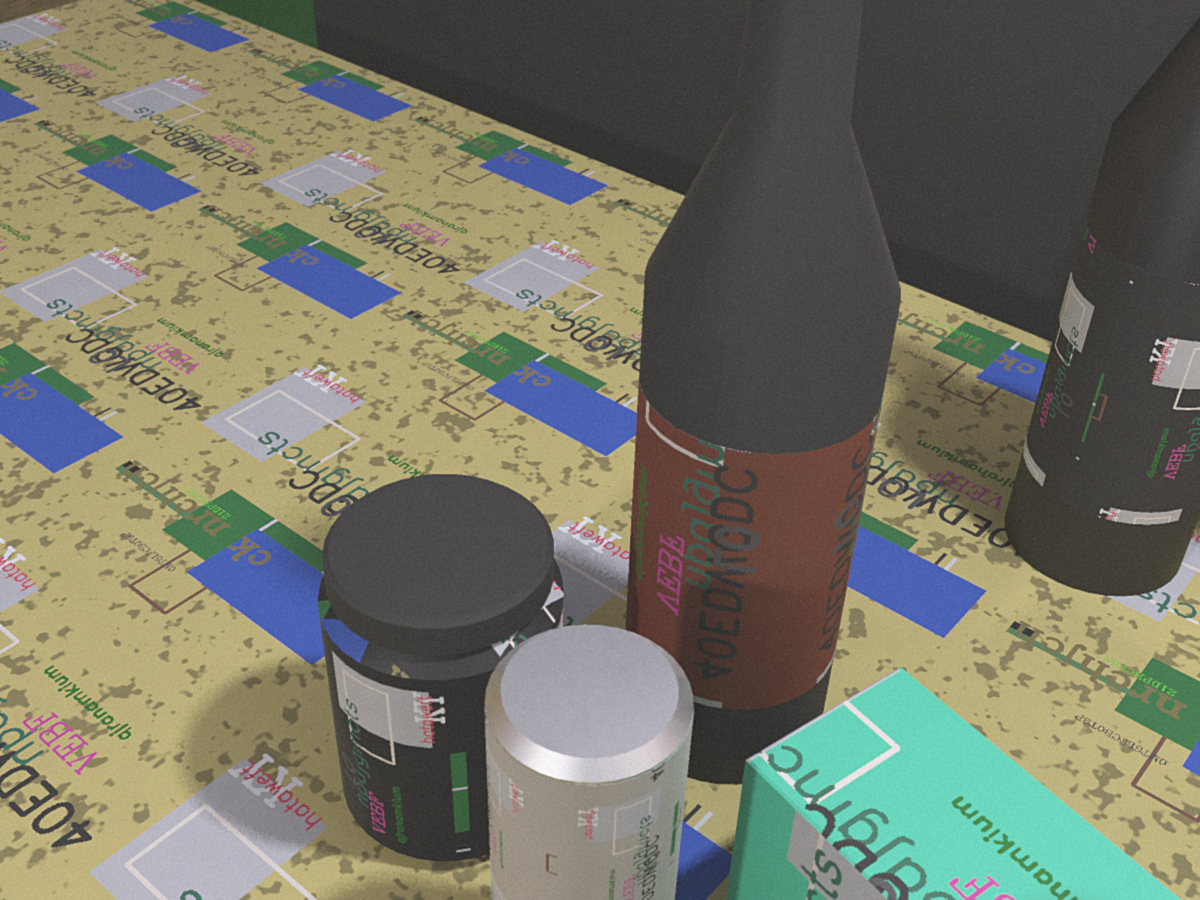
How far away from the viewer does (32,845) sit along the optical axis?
1.507 feet

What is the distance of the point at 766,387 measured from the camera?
0.38m

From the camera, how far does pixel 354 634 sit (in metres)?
0.41

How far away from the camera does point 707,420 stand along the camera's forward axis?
1.296ft

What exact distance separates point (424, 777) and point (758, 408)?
0.16 m

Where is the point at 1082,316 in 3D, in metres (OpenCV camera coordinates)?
(0.184, -0.051, 0.519)

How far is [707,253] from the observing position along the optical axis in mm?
376

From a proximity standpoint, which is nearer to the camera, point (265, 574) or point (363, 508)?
point (363, 508)

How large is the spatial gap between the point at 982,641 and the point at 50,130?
2.263 ft

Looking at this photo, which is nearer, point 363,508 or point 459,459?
point 363,508

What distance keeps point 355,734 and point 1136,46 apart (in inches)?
25.09

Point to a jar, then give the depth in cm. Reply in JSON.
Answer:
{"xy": [428, 649], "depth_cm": 39.5}

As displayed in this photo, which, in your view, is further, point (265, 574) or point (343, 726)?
point (265, 574)

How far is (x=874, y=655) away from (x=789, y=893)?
157 millimetres

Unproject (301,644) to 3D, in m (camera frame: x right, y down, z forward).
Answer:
(-0.118, 0.077, 0.536)

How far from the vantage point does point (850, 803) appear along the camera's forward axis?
1.255ft

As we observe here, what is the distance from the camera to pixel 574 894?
1.156 feet

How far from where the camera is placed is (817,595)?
1.442 ft
